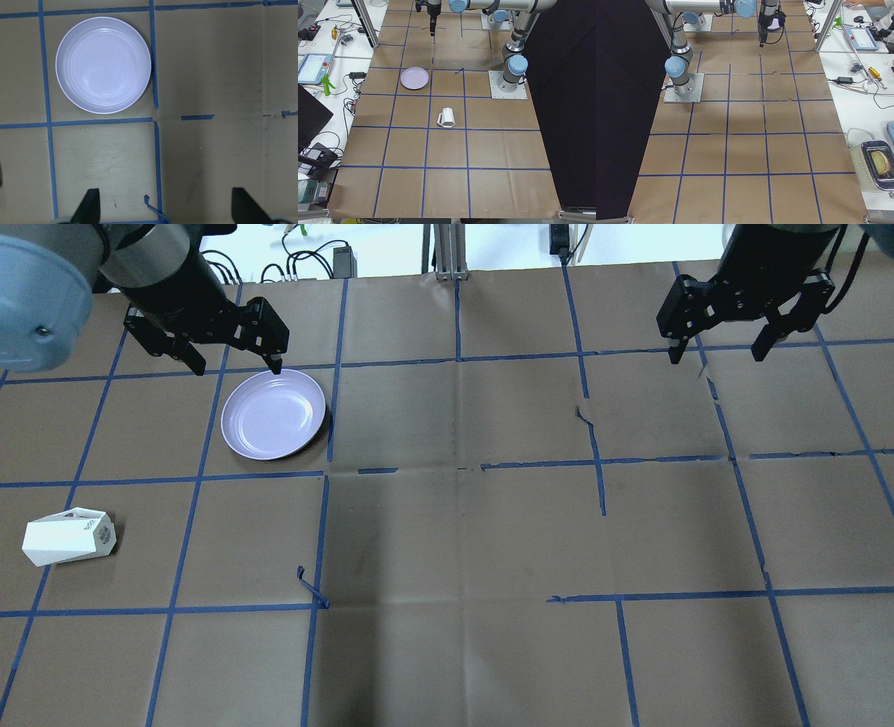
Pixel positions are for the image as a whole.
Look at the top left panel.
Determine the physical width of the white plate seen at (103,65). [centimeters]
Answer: ~20.0 centimeters.
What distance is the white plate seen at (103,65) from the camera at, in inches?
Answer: ~18.5 inches.
